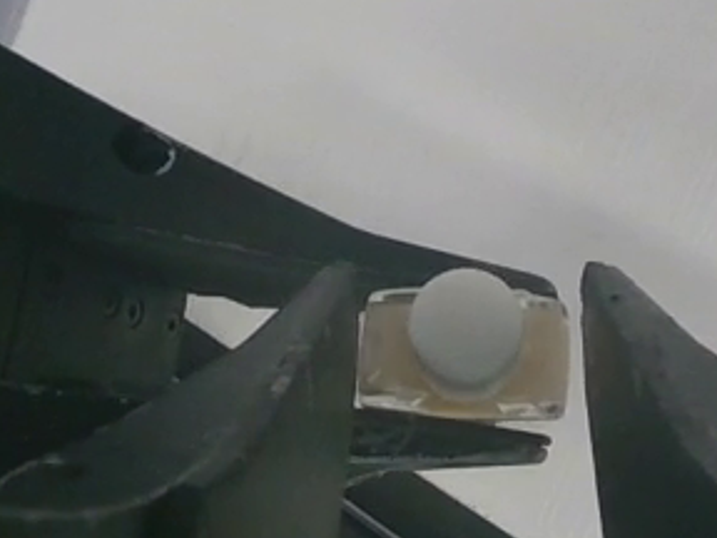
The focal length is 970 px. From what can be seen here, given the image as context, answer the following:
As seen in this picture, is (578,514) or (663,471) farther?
(578,514)

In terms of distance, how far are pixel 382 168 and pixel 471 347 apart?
34.2 cm

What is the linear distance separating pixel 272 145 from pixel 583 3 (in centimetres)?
18.3

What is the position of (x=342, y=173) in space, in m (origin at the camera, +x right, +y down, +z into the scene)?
(-0.007, -0.049, 0.496)

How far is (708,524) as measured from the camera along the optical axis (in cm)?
7.2

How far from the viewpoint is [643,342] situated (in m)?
0.108

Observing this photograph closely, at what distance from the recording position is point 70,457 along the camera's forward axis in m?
0.085

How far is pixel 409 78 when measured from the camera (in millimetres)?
478

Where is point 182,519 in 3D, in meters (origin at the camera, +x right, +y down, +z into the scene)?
(-0.011, 0.016, 0.065)

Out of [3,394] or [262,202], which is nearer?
[3,394]

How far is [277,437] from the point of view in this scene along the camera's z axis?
0.093m

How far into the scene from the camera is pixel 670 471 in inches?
3.35

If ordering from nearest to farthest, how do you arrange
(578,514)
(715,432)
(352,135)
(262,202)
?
(715,432) → (262,202) → (578,514) → (352,135)

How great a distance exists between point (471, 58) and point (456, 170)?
0.055 m

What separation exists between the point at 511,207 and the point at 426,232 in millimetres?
46

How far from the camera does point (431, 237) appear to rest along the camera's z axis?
1.529 ft

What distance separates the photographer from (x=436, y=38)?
471mm
